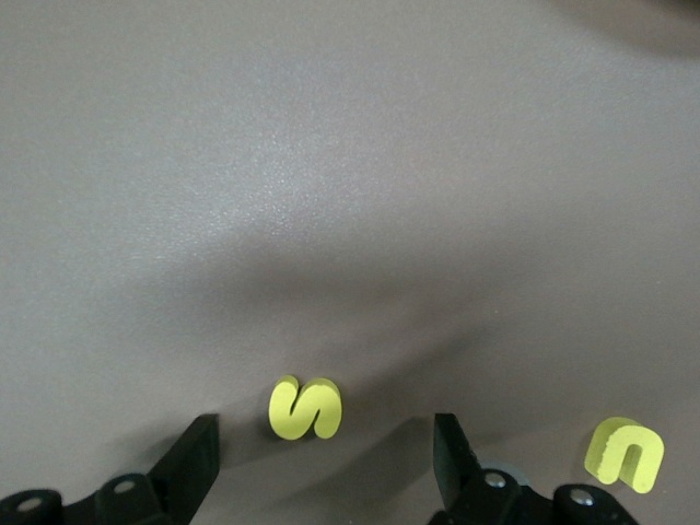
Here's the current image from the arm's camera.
Question: For this image, is pixel (x=161, y=450) less than 7 cm away from the camera?
A. No
B. Yes
Answer: A

Question: depth from camera for pixel (x=533, y=170)
A. 29.9 cm
B. 15.0 cm
Answer: B

Question: I'd like the distance from the camera to pixel (x=555, y=209).
A. 15.2 cm
B. 7.6 cm
Answer: A

Question: Pixel (x=486, y=228) is how far from the camera?
A. 15.0 cm
B. 7.4 cm
Answer: A

